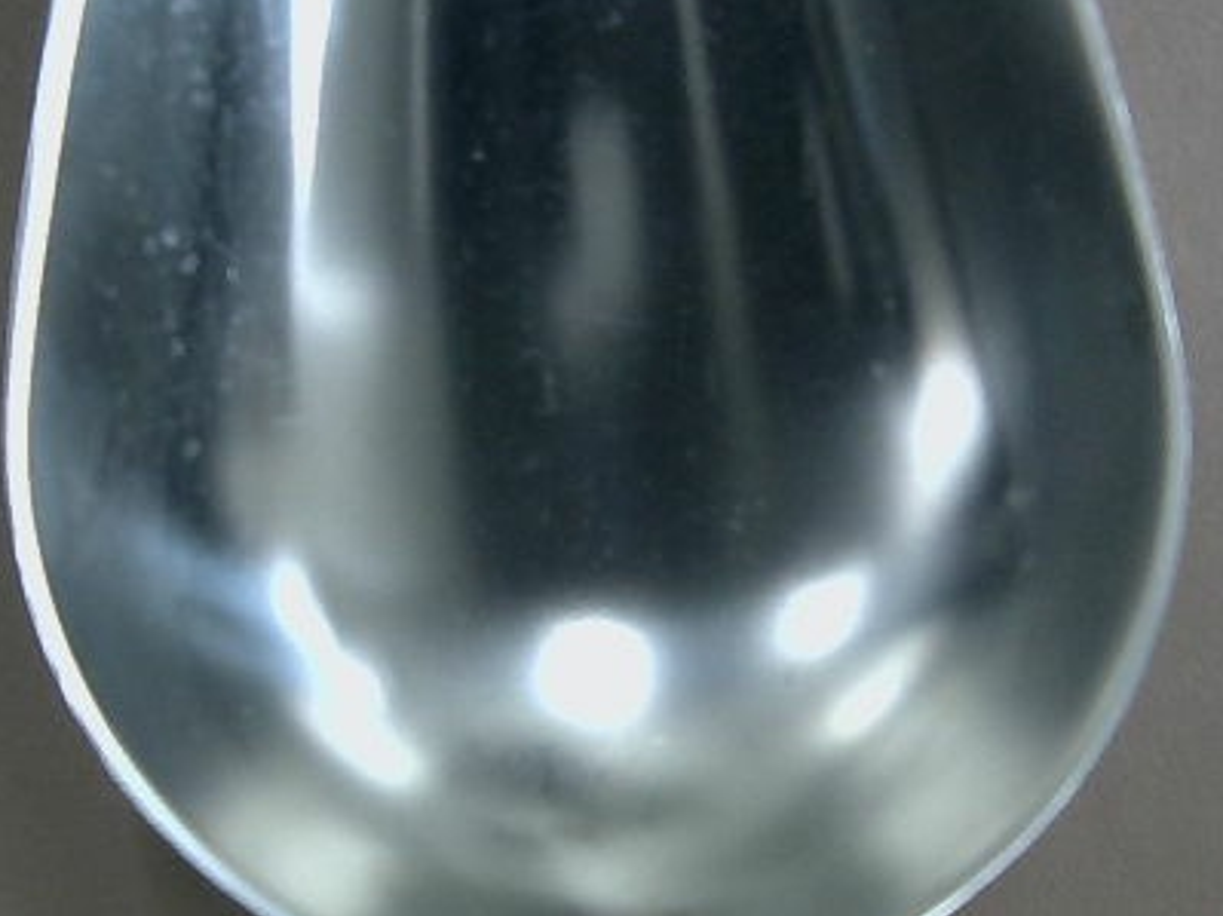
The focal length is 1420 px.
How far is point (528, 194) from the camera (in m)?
0.147
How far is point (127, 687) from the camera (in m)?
0.143
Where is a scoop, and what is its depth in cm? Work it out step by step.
Position in the image: (602, 439)
Edges: (19, 552), (1172, 552)
Span in the image = 1172 - 19 = 1153 px
Physical span ≈ 11.7 cm
Distance from the camera = focal length * physical span / span in the image = 1420 * 11.7 / 1153 = 14.4 cm
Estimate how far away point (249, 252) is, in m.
0.145
